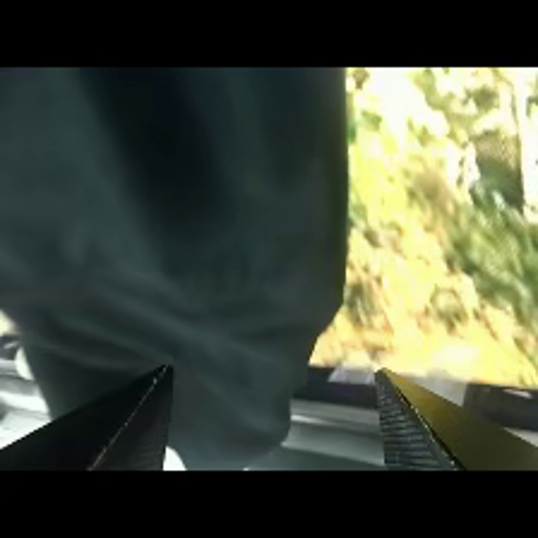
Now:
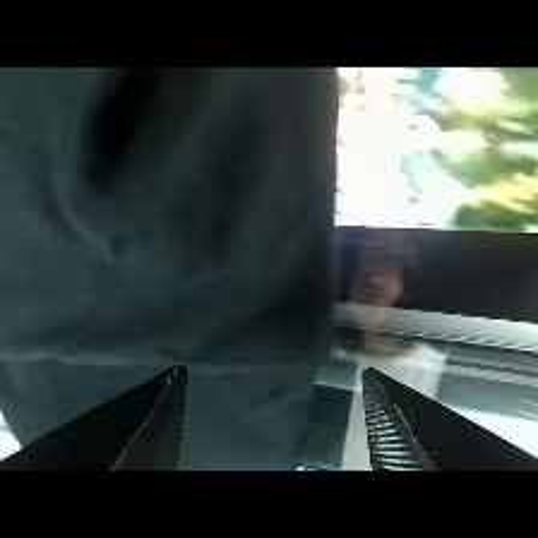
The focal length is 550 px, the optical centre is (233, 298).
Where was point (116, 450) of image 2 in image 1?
on the gripper
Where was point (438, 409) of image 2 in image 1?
on the gripper
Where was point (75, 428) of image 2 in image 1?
on the gripper
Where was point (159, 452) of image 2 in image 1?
on the gripper
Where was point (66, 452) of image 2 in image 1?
on the gripper
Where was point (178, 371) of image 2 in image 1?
on the gripper
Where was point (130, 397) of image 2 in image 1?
on the gripper
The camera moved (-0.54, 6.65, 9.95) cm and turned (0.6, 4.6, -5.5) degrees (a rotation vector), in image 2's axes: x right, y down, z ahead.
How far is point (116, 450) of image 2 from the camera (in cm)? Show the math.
Match in image 1: it moves with the camera, so can't triangulate
Depth ≈ 11.3 cm
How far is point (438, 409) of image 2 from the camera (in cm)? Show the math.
Match in image 1: it moves with the camera, so can't triangulate
Depth ≈ 13.1 cm
